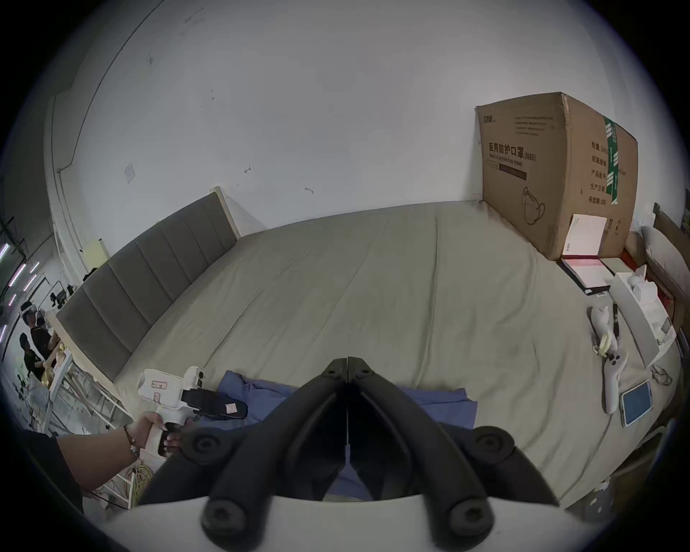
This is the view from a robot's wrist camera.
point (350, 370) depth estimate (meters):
0.10
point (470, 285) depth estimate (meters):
0.42
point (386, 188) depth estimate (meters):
0.96
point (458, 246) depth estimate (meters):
0.57
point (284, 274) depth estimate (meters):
0.66
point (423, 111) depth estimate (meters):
0.70
